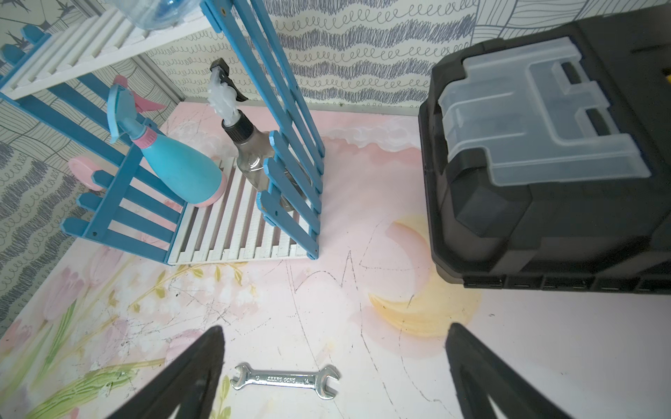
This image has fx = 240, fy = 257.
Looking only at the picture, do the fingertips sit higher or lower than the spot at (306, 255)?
lower
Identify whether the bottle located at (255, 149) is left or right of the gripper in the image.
left
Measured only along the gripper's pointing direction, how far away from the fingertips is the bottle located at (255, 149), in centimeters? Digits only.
24
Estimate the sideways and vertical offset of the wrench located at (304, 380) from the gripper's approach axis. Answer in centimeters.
left 4 and down 23
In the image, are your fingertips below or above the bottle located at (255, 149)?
below
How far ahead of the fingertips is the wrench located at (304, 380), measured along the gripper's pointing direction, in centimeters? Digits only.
11
